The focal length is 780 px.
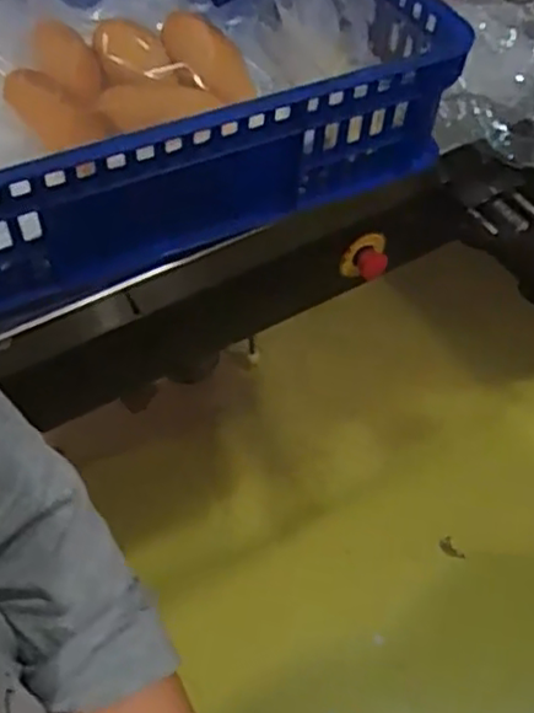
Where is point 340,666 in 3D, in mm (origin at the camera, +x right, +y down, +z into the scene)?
(135, 569, 1421)

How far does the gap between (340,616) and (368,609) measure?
0.183 ft

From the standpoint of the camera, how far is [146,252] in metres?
0.72

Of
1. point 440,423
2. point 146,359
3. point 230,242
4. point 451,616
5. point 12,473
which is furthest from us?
point 440,423

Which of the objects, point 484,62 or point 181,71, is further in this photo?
point 484,62

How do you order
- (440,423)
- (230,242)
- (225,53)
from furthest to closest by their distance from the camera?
(440,423)
(225,53)
(230,242)

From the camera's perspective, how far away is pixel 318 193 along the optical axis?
79.4 centimetres

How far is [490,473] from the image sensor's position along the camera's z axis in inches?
64.09

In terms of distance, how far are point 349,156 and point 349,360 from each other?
1.01 m

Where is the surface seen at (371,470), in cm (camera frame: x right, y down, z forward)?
(21.7, 23.9, 163.1)

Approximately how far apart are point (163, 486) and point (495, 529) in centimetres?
67.4

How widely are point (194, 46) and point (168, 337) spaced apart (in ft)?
1.10

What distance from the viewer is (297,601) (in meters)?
1.49

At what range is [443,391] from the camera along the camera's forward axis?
1757mm

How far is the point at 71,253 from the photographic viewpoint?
684mm

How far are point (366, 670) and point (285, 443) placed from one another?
19.05 inches

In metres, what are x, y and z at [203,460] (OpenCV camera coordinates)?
(-0.135, 0.220, 1.641)

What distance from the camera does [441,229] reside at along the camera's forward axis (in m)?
1.02

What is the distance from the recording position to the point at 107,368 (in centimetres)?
100.8

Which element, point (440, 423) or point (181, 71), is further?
point (440, 423)

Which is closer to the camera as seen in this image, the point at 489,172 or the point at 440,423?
the point at 489,172

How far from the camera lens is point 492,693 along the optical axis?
1.35 meters

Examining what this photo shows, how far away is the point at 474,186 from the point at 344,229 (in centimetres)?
17.6
